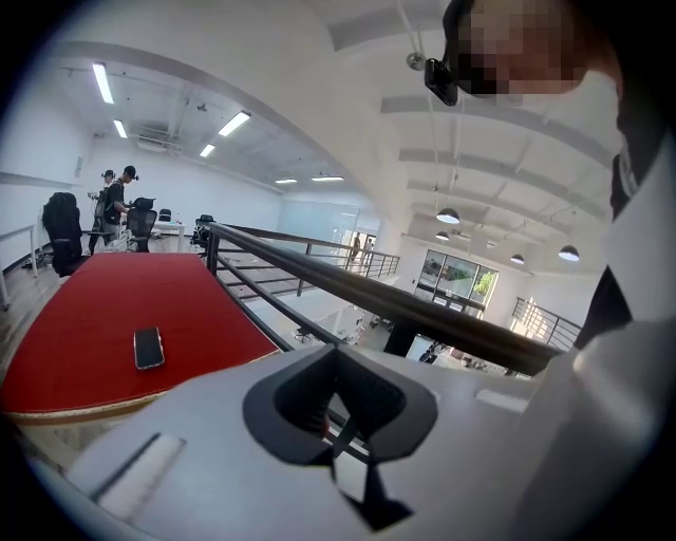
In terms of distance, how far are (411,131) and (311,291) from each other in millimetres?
3598

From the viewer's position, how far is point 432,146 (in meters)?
2.572

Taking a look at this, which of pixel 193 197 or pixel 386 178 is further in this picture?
pixel 193 197

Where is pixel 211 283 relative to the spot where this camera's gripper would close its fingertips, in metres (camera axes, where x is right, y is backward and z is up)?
(-0.602, -0.552, -0.005)

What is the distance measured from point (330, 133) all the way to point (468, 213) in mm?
5241

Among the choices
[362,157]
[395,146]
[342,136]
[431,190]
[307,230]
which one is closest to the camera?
[342,136]

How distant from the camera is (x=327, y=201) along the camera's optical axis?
5766 mm

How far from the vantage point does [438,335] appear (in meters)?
0.291

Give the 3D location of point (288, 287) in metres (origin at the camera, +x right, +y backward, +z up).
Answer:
(-0.637, -2.153, -0.226)

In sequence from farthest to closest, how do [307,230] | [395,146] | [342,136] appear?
[307,230] → [395,146] → [342,136]

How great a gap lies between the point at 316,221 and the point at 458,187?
480.7cm

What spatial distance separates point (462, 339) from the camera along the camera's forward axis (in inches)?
10.36

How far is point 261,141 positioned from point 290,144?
957 mm

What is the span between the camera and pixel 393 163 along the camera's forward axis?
320.0cm

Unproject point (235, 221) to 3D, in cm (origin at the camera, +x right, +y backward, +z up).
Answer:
(-415.3, -588.5, 208.7)

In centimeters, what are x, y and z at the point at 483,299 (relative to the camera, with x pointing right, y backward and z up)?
(610.1, -520.3, -115.7)

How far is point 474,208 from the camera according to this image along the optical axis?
3958mm

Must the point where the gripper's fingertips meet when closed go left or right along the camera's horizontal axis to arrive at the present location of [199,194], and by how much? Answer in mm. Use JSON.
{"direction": "left", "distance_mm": 4946}

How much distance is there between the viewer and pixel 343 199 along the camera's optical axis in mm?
5407

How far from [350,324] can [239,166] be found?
690.3 cm

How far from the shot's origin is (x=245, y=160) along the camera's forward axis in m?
4.998

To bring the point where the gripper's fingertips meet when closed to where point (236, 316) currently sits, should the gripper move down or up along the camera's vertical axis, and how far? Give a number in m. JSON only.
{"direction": "down", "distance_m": 0.097}

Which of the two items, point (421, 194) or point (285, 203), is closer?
point (421, 194)

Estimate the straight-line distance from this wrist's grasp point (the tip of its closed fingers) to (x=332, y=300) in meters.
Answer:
2.697

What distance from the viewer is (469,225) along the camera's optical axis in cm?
480.1

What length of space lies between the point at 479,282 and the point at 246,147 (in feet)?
33.043

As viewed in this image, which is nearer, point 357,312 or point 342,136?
point 342,136
